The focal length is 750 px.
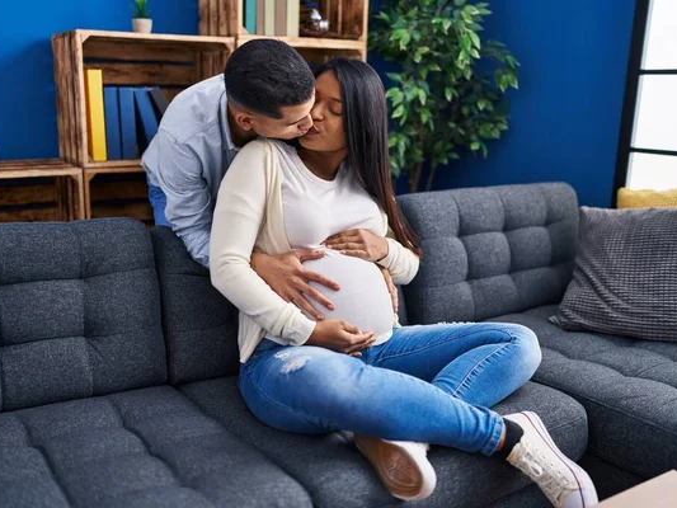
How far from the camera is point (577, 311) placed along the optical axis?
7.14ft

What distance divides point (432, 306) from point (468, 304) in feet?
0.45

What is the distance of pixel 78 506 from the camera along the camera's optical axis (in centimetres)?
119

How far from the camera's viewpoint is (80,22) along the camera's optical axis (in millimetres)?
2754

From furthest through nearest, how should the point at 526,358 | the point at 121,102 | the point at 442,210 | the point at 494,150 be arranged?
the point at 494,150 > the point at 121,102 > the point at 442,210 > the point at 526,358

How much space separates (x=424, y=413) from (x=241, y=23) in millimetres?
1877

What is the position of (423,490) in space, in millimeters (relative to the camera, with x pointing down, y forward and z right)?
(410, 1293, 147)

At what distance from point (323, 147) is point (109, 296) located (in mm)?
586

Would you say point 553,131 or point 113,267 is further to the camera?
point 553,131

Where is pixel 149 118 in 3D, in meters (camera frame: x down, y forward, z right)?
(-0.50, 2.73, -0.70)

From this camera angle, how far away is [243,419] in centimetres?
156

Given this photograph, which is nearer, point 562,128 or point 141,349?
point 141,349

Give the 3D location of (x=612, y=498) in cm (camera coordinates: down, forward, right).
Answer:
(38, 117, 43)

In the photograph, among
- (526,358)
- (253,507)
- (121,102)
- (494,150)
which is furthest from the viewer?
(494,150)

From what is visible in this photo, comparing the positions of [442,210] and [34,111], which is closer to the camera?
[442,210]

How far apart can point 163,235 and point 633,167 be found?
6.16ft

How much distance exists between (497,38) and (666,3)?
715 mm

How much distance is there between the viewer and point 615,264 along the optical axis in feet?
7.16

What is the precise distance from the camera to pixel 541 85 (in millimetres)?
3042

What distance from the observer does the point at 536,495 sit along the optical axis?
1.63m

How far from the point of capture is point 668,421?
1.61 m

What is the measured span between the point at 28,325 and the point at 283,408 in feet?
1.95

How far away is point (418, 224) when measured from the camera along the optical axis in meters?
2.14
